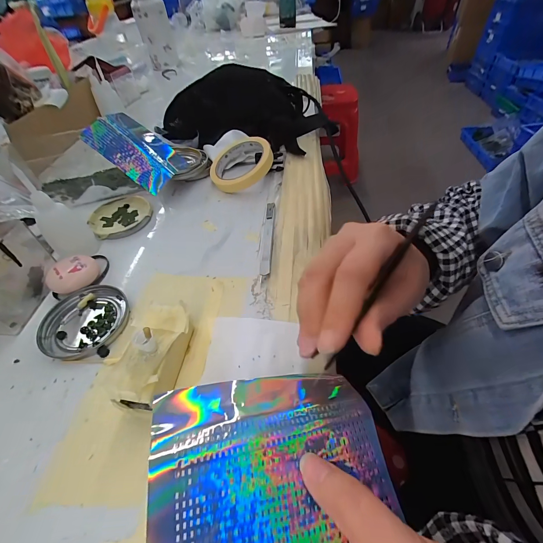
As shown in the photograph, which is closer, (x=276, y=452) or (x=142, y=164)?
(x=276, y=452)

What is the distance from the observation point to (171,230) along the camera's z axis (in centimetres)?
36.1

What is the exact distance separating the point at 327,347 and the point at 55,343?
0.848 ft

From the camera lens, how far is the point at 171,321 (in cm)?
22.8

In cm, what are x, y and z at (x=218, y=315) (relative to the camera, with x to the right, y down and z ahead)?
(-5.2, 4.3, 27.1)

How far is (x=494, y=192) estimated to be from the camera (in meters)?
0.274

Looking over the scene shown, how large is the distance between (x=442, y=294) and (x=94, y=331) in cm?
31.5

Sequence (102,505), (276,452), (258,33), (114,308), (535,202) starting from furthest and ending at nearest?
1. (258,33)
2. (114,308)
3. (535,202)
4. (102,505)
5. (276,452)

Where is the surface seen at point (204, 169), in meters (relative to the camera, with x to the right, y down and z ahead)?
(-0.104, -0.158, 0.431)

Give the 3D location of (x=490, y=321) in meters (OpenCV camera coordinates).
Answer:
(0.176, 0.040, 0.224)

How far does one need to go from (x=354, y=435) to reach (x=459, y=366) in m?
0.147

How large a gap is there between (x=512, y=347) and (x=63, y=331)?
1.247 ft

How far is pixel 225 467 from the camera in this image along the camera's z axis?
13.9 centimetres

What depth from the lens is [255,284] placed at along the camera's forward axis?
29.3 cm

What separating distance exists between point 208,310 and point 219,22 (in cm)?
186.5

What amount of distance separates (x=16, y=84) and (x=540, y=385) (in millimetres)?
769

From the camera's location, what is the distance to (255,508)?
135mm

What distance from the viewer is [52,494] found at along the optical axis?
184mm

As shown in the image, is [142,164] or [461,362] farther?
[142,164]

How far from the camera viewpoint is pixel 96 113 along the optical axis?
24.10 inches

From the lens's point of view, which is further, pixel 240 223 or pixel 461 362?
pixel 240 223

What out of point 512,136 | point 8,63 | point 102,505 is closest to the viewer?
point 102,505

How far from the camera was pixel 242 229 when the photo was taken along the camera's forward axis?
0.353 meters
